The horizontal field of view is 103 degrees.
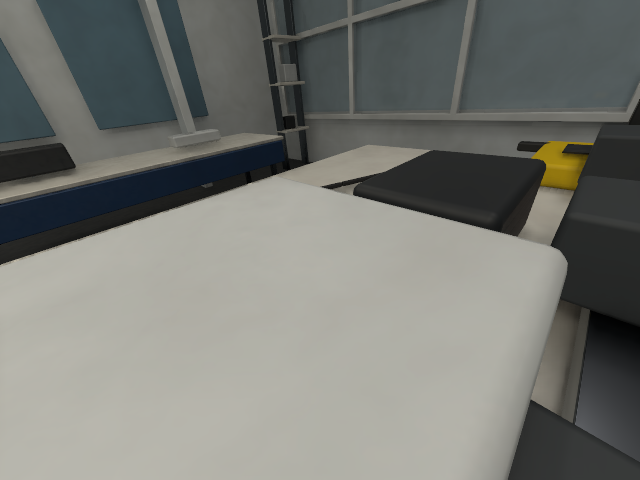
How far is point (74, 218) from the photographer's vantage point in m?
1.911

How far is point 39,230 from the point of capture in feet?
5.906

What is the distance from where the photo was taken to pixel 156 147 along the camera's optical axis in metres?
3.609

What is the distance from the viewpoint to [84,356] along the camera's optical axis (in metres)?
0.165

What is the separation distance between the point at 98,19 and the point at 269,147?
2342 millimetres

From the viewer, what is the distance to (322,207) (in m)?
0.342

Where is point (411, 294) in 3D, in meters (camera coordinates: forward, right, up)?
(0.189, 0.068, -0.041)

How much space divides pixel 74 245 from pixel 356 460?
37.9 centimetres

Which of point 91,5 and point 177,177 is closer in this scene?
point 177,177

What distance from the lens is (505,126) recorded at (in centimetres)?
253.4

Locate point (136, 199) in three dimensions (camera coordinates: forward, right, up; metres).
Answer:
(2.149, -1.558, 0.344)

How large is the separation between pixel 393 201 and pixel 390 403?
396mm

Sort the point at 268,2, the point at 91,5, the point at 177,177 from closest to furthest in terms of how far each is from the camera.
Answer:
the point at 177,177 → the point at 91,5 → the point at 268,2

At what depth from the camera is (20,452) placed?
12.1cm

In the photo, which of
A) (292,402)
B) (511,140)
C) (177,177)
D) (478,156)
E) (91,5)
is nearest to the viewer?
(292,402)

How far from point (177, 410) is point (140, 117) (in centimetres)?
428.0

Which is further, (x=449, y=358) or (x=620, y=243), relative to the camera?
(x=620, y=243)

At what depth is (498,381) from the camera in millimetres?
132

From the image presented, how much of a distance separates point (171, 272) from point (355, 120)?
13.018ft

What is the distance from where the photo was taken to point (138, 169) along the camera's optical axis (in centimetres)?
211.8

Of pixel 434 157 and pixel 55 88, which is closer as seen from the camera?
pixel 434 157

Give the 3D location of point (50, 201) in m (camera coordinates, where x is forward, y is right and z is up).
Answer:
(1.794, -1.910, 0.273)

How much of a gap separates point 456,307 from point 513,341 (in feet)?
0.114
